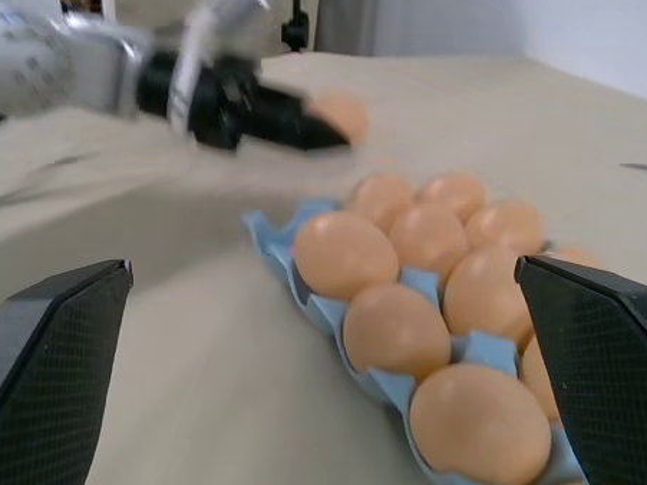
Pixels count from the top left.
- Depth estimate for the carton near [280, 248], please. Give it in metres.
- It's roughly 0.279 m from the lens.
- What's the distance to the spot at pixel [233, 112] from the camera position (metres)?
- Roughly 0.334 m.
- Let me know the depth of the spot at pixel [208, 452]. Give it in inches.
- Approximately 8.3 in.
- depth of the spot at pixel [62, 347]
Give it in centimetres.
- That's 7.1 cm.
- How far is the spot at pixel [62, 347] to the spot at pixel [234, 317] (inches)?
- Just about 8.3 in.
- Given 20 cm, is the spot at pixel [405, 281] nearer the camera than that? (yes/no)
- No.
